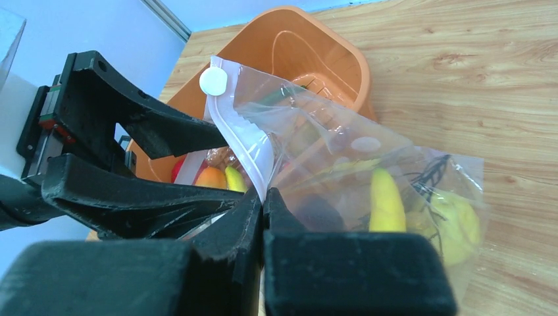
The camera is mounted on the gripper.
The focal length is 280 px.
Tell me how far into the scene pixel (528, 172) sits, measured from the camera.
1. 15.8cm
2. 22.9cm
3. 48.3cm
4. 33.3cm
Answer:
4
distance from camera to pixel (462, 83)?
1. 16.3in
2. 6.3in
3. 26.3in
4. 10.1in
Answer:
1
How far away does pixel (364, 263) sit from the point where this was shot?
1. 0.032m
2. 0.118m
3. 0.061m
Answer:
1
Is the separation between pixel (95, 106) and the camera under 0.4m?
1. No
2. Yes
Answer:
2
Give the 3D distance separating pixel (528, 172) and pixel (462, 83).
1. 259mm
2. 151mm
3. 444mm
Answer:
2
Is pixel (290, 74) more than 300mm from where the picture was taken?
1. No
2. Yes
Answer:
2
